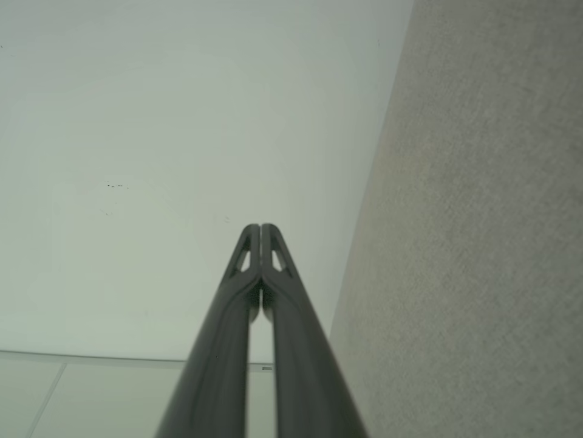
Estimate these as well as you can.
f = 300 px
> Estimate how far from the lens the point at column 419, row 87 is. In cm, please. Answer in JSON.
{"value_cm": 26.5}
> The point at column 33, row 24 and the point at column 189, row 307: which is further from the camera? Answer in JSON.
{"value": "point at column 189, row 307"}
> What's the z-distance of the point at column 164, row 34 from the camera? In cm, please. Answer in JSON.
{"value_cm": 46.0}
